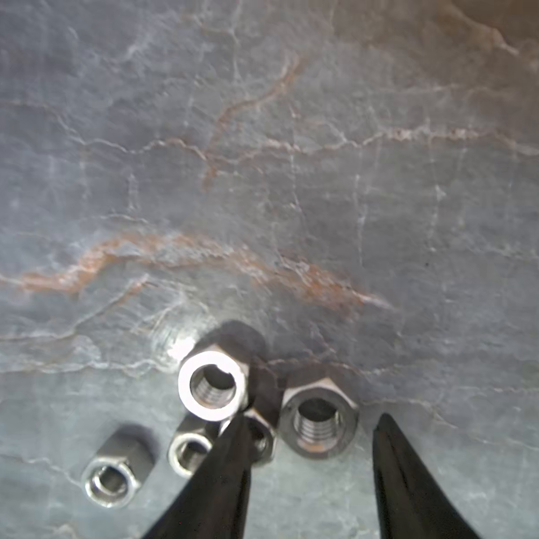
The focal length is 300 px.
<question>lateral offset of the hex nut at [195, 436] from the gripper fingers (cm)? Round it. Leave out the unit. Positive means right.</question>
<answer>-4</answer>
